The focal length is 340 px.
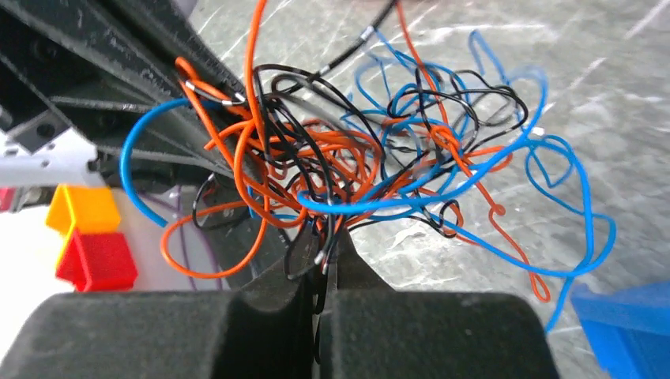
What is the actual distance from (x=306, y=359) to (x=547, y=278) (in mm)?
243

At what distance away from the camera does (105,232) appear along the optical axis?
64.5 cm

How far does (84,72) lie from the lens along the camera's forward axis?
0.121 meters

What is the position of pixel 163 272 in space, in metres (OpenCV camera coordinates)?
(-0.294, 0.139, 0.562)

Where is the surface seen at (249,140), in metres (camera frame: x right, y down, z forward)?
(-0.027, -0.014, 0.102)

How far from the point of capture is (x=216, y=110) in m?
0.103

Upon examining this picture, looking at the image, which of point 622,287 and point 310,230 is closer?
point 310,230

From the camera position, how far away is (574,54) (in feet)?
0.798

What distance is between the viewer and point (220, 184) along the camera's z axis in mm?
465

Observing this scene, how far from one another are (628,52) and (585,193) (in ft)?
0.320

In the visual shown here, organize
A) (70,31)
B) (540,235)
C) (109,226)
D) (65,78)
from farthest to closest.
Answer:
(109,226) → (540,235) → (65,78) → (70,31)

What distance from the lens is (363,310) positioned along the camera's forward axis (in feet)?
0.104

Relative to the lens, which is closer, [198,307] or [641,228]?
[198,307]

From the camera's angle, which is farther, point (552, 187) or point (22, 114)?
point (552, 187)

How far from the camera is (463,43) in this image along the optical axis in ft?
0.955

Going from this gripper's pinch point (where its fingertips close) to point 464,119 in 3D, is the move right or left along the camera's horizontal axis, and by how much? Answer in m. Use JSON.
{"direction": "right", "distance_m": 0.108}

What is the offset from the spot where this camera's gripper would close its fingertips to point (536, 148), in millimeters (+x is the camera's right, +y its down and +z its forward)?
(151, -48, 104)

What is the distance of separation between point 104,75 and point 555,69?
0.911 ft

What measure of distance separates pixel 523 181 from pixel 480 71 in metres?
0.096

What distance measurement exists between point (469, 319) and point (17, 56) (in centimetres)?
14.6

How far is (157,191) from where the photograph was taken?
40.4 cm

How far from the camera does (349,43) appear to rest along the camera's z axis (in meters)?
0.362

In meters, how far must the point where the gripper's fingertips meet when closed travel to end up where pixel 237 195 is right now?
0.323

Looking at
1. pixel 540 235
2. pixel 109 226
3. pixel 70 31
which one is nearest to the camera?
pixel 70 31

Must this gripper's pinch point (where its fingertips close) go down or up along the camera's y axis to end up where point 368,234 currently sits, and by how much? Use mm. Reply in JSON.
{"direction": "down", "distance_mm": 27}

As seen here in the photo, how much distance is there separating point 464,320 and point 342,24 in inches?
15.21

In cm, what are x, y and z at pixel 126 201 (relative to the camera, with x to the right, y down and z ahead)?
(-41.6, 2.7, 65.7)
